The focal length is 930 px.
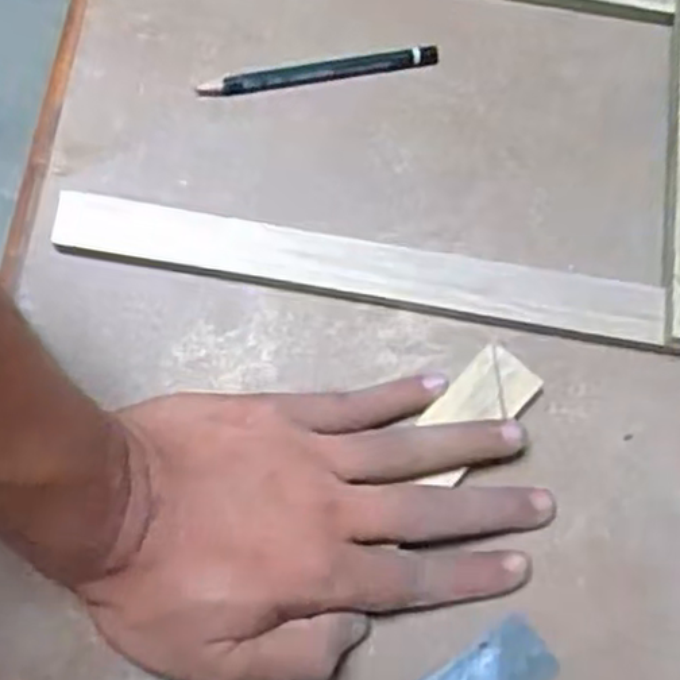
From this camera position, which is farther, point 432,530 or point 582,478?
point 582,478

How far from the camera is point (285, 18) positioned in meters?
0.444

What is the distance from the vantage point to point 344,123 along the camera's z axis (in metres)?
0.433

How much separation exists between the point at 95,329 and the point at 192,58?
136 millimetres

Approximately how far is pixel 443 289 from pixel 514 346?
0.130 feet

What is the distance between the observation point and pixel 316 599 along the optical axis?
326mm

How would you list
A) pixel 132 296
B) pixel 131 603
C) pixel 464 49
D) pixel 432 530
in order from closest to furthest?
pixel 131 603
pixel 432 530
pixel 132 296
pixel 464 49

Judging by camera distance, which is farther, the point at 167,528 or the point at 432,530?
the point at 432,530

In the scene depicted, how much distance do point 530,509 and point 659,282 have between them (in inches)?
4.69

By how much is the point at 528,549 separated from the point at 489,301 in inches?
4.24

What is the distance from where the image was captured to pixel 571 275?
414 mm

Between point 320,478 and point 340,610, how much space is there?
0.164 ft

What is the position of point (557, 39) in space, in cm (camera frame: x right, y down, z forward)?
(10.5, -14.5, 46.1)

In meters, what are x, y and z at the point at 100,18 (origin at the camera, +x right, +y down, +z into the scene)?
(-0.111, -0.148, 0.435)

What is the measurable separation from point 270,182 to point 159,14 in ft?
0.331

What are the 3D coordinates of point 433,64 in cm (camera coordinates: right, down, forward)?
(4.4, -13.0, 44.9)

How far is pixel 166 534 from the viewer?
0.321 meters

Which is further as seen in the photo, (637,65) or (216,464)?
(637,65)

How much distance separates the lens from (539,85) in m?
0.449

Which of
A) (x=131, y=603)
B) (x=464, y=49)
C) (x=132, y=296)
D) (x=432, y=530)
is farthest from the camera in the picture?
(x=464, y=49)

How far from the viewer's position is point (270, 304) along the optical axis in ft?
1.304

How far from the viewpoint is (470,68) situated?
17.71 inches

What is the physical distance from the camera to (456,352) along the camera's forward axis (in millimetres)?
401
